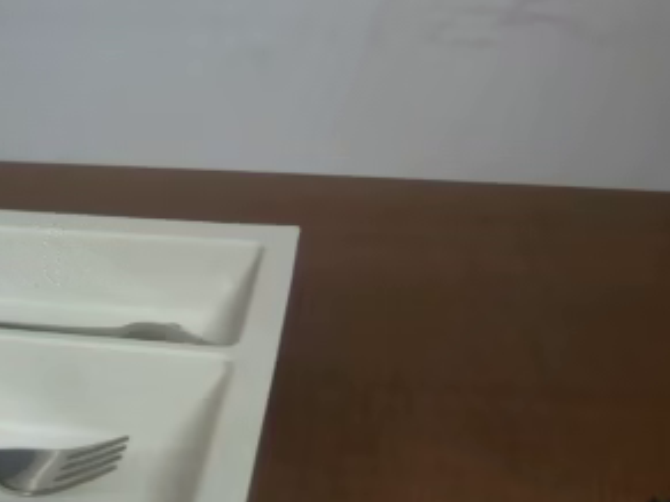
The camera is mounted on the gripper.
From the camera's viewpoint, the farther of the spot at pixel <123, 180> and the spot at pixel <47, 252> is the spot at pixel <123, 180>.
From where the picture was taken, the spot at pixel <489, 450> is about 35.3 cm away.
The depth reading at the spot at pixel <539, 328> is 44.6 cm.
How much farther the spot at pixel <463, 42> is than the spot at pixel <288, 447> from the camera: 23.3 cm.
